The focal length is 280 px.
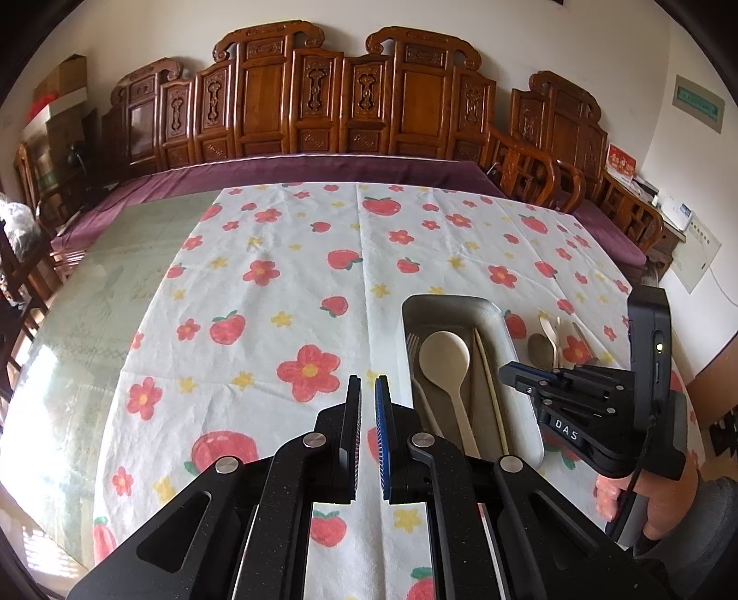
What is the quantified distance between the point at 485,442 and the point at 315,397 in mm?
185

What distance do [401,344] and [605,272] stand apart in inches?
23.77

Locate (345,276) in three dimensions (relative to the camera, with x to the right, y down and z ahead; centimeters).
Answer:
(-3.3, -5.5, 40.6)

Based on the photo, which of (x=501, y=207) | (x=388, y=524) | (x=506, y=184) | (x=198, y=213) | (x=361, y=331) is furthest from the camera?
(x=506, y=184)

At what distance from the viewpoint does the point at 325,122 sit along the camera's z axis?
102.0 cm

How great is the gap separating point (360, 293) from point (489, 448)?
0.254m

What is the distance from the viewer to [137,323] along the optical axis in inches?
12.58

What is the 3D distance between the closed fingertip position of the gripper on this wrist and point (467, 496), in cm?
7.9

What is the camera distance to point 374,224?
50.6cm

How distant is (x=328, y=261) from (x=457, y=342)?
23.2 cm

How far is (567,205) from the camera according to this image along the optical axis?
29.76 inches

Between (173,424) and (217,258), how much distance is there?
28.1 cm

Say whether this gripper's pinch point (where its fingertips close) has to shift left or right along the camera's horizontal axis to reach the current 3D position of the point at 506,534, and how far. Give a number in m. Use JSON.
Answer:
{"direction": "right", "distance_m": 0.035}

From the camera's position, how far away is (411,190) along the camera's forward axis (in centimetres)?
62.0

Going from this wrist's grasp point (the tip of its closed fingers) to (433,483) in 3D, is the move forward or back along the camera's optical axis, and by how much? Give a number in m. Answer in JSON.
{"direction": "back", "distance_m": 0.067}

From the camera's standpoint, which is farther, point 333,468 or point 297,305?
point 297,305

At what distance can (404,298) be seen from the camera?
386 mm

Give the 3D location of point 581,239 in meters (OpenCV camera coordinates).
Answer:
(0.576, -0.201, 0.590)

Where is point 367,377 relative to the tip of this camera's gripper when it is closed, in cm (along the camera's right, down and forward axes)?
(0.0, 3.4, 17.3)

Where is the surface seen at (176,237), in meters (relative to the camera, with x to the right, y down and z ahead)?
(-0.382, -0.152, 0.457)

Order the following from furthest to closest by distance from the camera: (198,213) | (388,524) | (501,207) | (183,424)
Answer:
1. (501,207)
2. (198,213)
3. (183,424)
4. (388,524)

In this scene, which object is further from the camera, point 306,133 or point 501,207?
point 306,133

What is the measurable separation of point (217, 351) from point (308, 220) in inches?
11.84

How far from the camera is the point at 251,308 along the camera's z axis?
13.95 inches

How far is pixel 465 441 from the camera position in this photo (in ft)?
0.845

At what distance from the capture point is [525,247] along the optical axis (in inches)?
20.14

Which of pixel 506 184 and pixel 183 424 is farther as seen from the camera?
pixel 506 184
